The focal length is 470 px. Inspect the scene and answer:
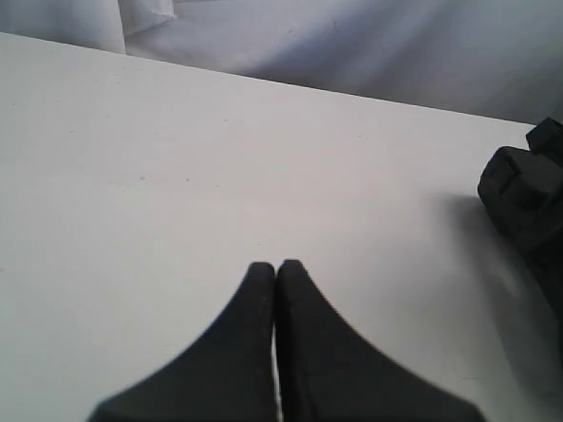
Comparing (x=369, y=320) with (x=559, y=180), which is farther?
(x=559, y=180)

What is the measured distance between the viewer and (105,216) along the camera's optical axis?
0.40 metres

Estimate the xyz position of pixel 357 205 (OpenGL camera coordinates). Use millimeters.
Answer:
(74, 6, -460)

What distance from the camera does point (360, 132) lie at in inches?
23.21

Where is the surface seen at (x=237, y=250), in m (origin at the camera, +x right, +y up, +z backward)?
(-0.036, -0.033, -0.386)

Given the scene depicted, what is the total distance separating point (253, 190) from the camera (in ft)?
1.50

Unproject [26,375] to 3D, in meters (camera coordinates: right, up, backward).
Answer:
(-0.150, -0.096, -0.279)

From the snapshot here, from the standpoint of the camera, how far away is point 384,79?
33.70 inches

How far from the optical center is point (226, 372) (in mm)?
68

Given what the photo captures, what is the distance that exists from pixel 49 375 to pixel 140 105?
14.40 inches

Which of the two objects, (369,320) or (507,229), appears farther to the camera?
(507,229)

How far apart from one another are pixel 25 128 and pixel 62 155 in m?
0.07

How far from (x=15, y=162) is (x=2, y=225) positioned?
0.304ft

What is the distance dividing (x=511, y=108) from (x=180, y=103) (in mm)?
625

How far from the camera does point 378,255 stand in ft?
1.32

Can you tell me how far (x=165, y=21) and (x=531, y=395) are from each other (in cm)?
77.7

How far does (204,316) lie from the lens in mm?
329

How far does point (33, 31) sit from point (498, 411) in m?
0.87

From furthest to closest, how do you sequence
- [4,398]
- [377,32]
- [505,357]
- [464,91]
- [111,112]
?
[464,91], [377,32], [111,112], [505,357], [4,398]

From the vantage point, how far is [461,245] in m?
0.43

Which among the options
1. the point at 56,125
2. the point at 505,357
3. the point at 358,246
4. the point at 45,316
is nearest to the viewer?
the point at 45,316

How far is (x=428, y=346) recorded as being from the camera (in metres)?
0.34

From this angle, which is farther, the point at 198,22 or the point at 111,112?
the point at 198,22
